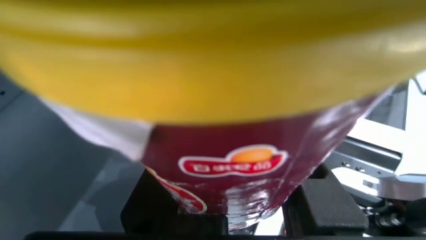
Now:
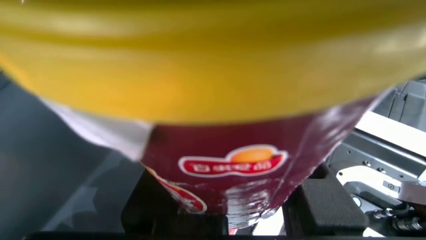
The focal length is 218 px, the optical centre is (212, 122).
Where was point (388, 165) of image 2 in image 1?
[366, 163]
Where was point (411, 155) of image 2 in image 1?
[386, 152]
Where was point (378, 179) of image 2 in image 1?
[358, 179]
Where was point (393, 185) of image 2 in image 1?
[371, 182]
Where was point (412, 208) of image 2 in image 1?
[391, 204]
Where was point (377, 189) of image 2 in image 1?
[356, 189]
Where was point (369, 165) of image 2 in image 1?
[348, 166]
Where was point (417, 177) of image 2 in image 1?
[393, 171]
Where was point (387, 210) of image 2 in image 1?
[368, 209]
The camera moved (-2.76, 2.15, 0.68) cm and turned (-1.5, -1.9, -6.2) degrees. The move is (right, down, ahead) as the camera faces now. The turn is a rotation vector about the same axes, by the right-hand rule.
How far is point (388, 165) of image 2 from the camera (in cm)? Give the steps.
In image 1: (366, 163)
Lens distortion: small
With the camera's turn undone = (366, 163) rotated by (1.5, 1.9, 6.2) degrees = (371, 175)
Parallax in x = 371 − 388 = -17 px
Pixels from centre = 371 − 212 = 159 px
Depth = (focal length × move right − pixels from centre × move ahead) ÷ parallax = (218 × (-2.76) − 159 × 0.68) ÷ (-17) = (-601.68 − 108.12) ÷ (-17) = -709.8 ÷ (-17) = 41.8 cm
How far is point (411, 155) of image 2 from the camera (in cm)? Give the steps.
In image 1: (386, 152)
Lens distortion: small
With the camera's turn undone = (386, 152) rotated by (1.5, 1.9, 6.2) degrees = (393, 166)
Parallax in x = 393 − 411 = -18 px
Pixels from centre = 393 − 212 = 181 px
Depth = (focal length × move right − pixels from centre × move ahead) ÷ parallax = (218 × (-2.76) − 181 × 0.68) ÷ (-18) = (-601.68 − 123.08) ÷ (-18) = -724.76 ÷ (-18) = 40.3 cm
